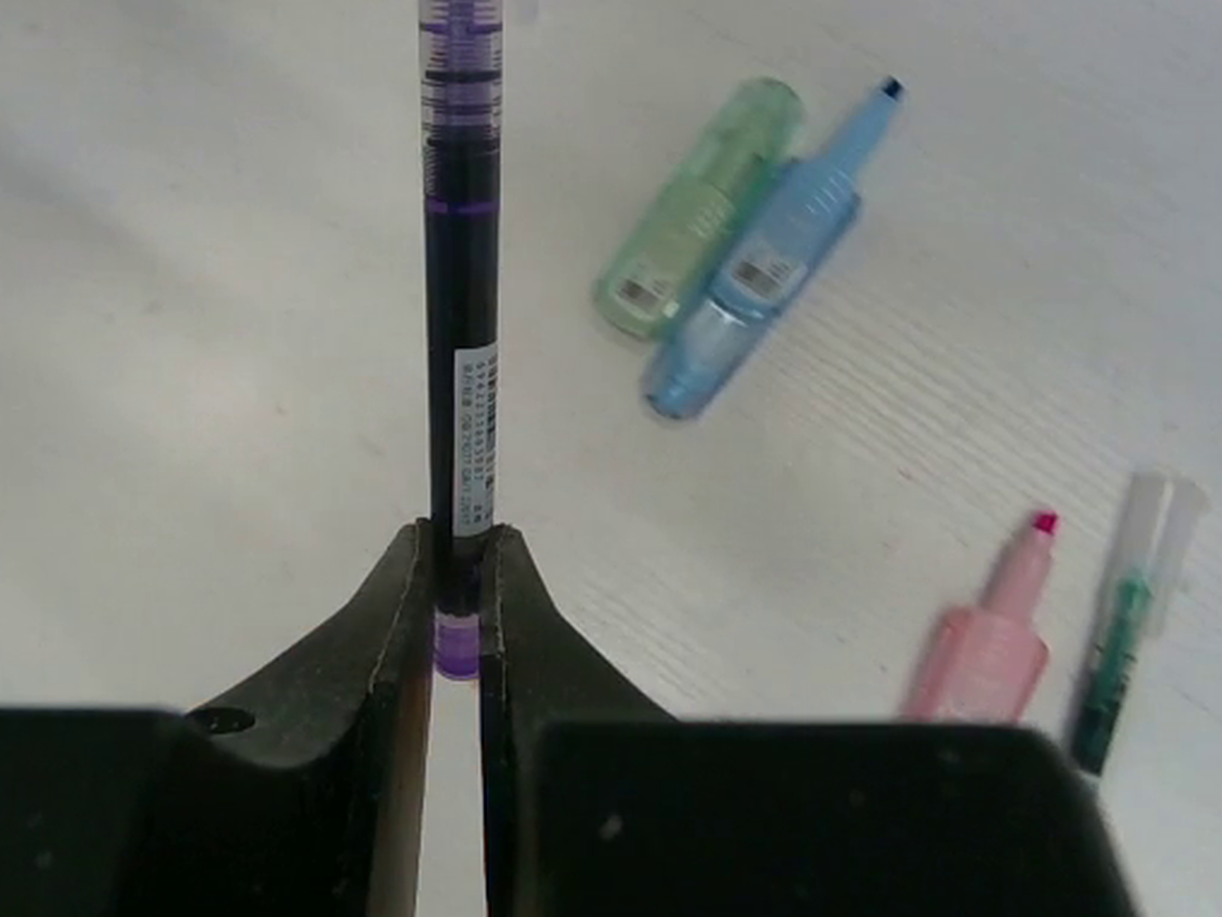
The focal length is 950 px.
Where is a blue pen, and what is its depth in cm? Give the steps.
Pixel: (809, 210)
Edge pixels: (662, 412), (900, 86)
Size in the image = sqrt((900 - 662)^2 + (412 - 86)^2) = 404 px
Physical size ≈ 11.7 cm
Distance = focal length * physical size / size in the image = 950 * 11.7 / 404 = 27.5 cm
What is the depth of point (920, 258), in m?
0.274
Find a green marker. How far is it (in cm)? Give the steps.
Pixel: (725, 179)
Edge pixels: (620, 326), (786, 87)
Size in the image = sqrt((786 - 620)^2 + (326 - 87)^2) = 291 px
Physical size ≈ 8.6 cm
Distance = focal length * physical size / size in the image = 950 * 8.6 / 291 = 28.1 cm
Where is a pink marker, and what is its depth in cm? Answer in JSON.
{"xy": [987, 660], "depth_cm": 25.6}
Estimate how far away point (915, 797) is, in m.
0.032
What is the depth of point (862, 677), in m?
0.277
